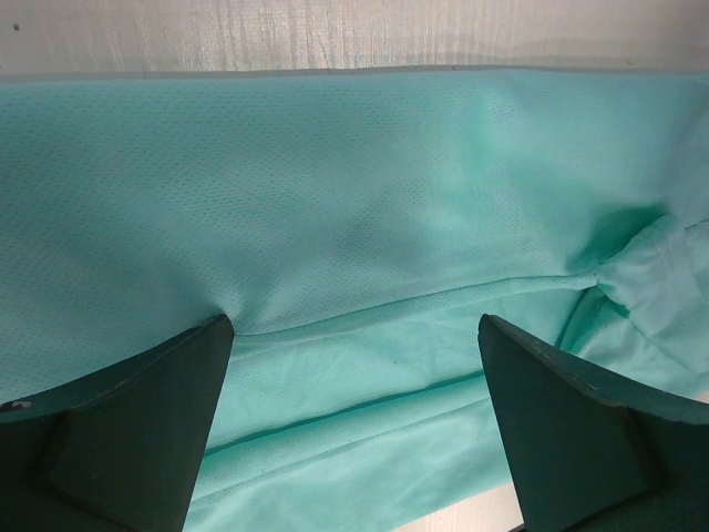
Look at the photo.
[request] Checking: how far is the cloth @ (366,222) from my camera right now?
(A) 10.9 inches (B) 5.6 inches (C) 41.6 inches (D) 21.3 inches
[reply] (B) 5.6 inches
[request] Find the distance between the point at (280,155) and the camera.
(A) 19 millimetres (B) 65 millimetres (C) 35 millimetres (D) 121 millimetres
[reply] (D) 121 millimetres
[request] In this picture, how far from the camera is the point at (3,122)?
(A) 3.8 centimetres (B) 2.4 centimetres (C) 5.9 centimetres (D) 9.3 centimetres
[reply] (D) 9.3 centimetres
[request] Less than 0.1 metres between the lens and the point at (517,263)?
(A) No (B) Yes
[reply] (A) No
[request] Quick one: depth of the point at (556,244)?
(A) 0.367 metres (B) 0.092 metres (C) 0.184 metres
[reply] (C) 0.184 metres
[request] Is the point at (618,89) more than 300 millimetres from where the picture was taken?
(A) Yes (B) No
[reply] (B) No
